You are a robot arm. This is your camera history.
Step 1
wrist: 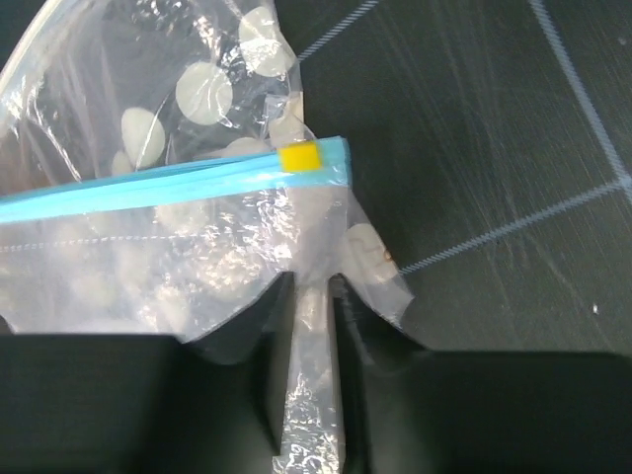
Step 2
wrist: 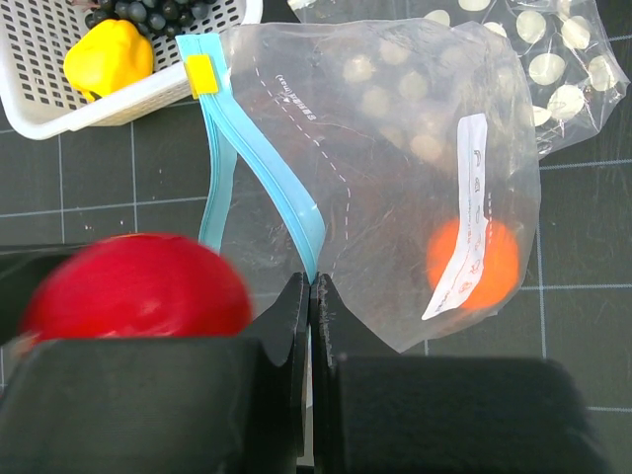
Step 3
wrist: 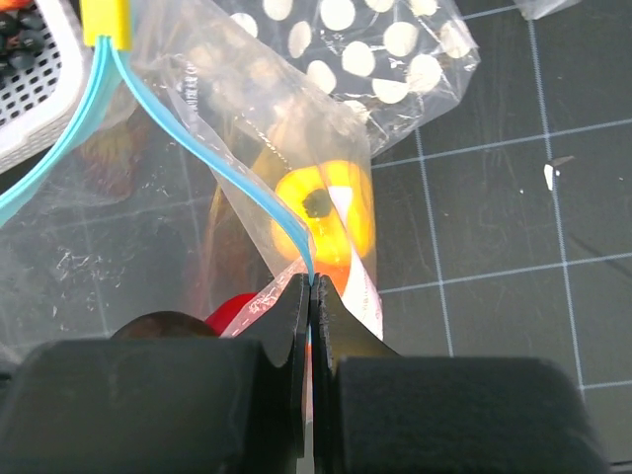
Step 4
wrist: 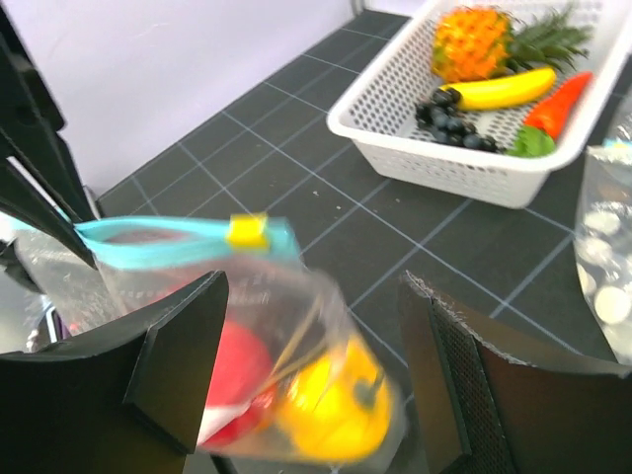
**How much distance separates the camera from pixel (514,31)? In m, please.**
about 0.515 metres

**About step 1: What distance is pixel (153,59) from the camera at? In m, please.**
about 0.186 metres

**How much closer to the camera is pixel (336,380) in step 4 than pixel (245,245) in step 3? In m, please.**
0.097 metres

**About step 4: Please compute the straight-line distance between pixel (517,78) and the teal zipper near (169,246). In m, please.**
about 0.511 metres

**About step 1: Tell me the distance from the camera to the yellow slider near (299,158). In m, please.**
about 0.116 metres

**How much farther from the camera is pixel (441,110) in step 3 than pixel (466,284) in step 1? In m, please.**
0.160 metres

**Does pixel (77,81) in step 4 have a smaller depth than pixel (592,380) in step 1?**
no

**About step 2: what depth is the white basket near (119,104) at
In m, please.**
about 0.325 metres

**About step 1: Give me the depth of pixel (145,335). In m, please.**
about 0.036 metres

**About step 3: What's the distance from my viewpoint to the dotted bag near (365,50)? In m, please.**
about 0.318 metres

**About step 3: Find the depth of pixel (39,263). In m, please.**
about 0.372 metres

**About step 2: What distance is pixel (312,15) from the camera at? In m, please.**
about 0.391 metres

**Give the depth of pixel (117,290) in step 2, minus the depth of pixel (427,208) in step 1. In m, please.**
-0.048 metres

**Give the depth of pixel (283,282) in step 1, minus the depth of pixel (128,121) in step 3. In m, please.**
-0.225 metres

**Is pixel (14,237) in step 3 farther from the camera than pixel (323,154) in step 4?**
no

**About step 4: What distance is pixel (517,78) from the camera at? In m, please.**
about 0.496 metres

